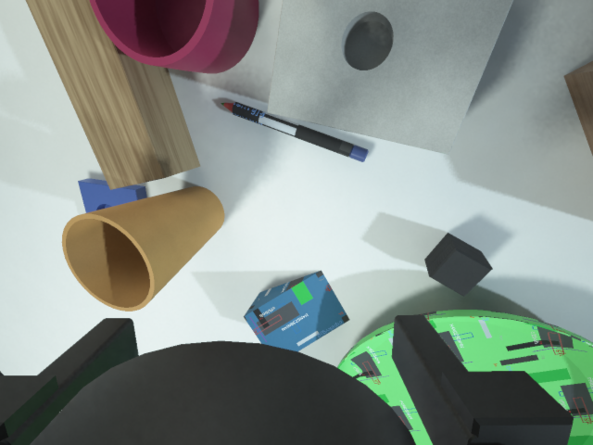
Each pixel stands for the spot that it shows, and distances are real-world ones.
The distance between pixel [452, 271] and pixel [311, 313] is 12.4 centimetres.
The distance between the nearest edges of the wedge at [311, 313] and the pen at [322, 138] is 10.2 centimetres.
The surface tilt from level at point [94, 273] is 84°.
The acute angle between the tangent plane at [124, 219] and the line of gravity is 6°.
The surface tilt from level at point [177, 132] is 90°.
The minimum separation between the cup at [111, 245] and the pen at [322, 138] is 7.0 centimetres.
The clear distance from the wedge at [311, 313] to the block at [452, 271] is 8.3 centimetres.
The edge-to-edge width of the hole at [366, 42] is 2.5 centimetres.
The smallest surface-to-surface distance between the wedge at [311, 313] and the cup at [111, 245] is 6.9 centimetres.
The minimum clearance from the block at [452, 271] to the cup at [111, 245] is 17.1 centimetres.
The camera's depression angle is 63°.
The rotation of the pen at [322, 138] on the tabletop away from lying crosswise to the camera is 17°.
